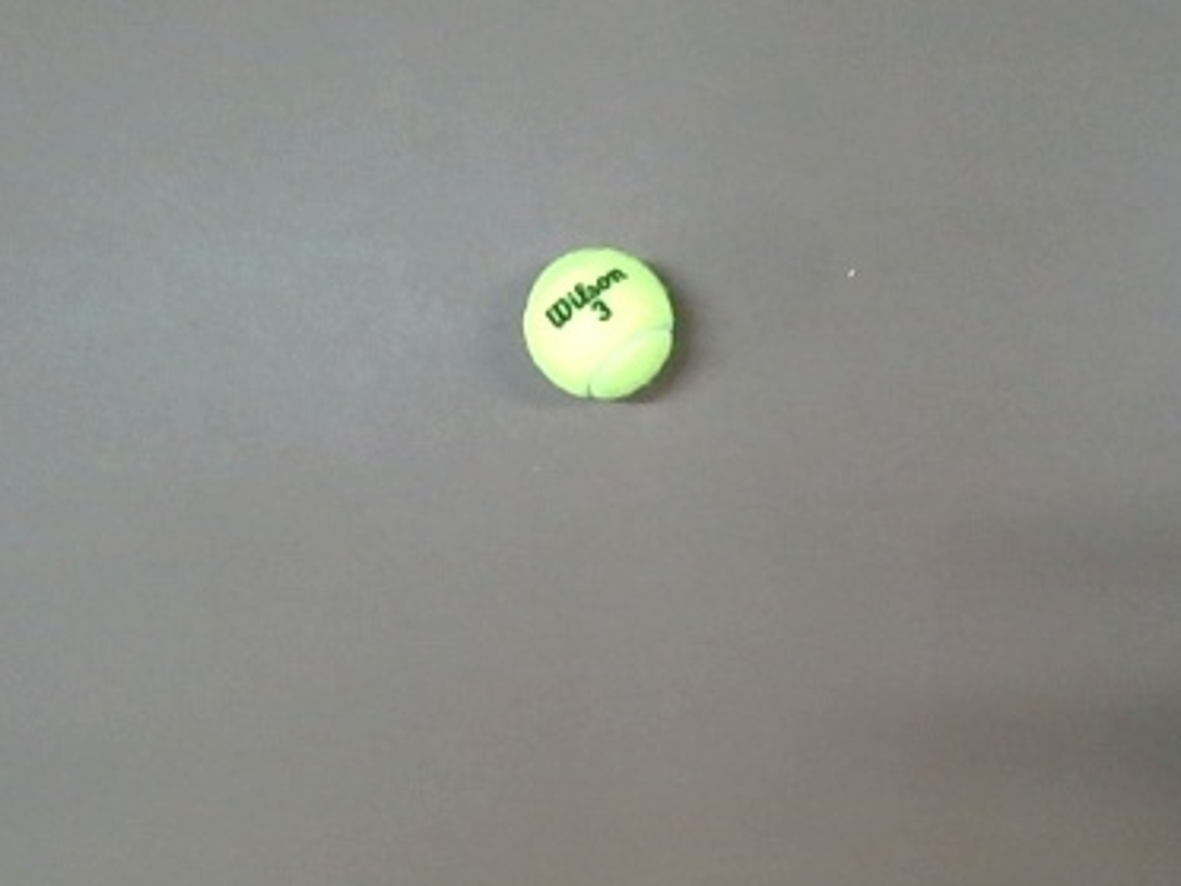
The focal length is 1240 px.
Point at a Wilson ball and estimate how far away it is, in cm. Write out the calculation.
Position in the image: (598, 312)
Opposite edges: (598, 249), (598, 398)
Apparent span = 398 − 249 = 149 px
Physical span ≈ 6.7 cm
Depth = focal length × physical span ÷ apparent span = 1240 × 6.7 ÷ 149 = 55.8 cm
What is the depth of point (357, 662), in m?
0.641
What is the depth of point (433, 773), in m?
0.651
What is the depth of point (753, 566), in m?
0.626
